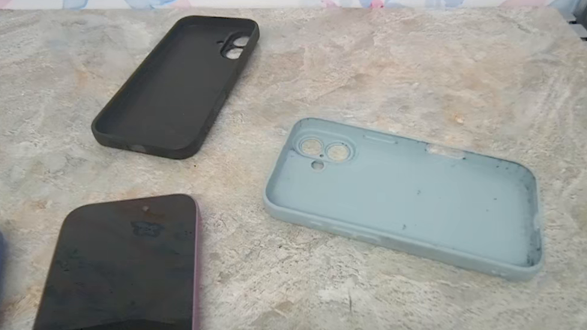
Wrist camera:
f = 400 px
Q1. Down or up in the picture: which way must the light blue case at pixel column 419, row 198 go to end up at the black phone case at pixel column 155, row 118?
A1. up

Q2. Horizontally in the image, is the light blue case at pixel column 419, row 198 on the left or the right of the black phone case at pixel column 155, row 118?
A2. right

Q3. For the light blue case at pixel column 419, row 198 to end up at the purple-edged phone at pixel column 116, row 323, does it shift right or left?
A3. left

